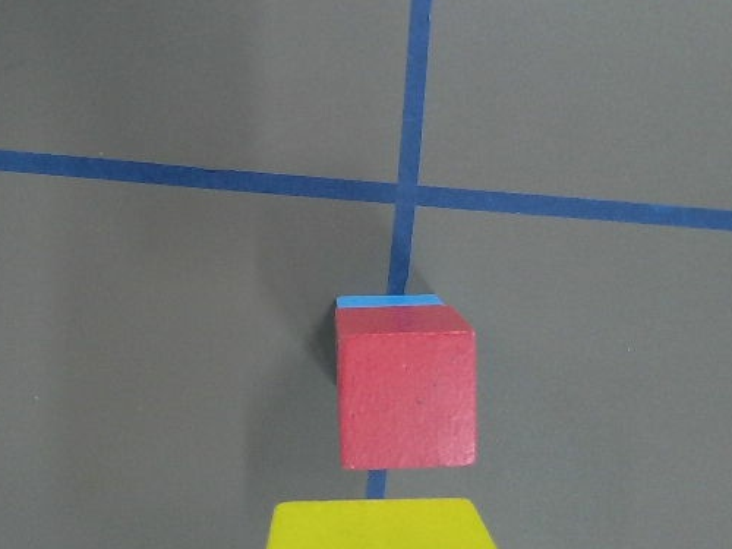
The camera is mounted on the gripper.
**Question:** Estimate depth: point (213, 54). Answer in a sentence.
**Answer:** In camera coordinates, point (213, 54) has a depth of 31.7 cm.

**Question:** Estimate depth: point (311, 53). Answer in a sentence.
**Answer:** In camera coordinates, point (311, 53) has a depth of 32.0 cm.

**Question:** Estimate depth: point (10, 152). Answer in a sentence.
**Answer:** In camera coordinates, point (10, 152) has a depth of 31.7 cm.

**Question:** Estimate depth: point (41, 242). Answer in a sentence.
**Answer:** In camera coordinates, point (41, 242) has a depth of 32.5 cm.

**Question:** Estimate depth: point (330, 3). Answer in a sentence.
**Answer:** In camera coordinates, point (330, 3) has a depth of 31.7 cm.

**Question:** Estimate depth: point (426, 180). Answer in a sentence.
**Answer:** In camera coordinates, point (426, 180) has a depth of 33.3 cm.

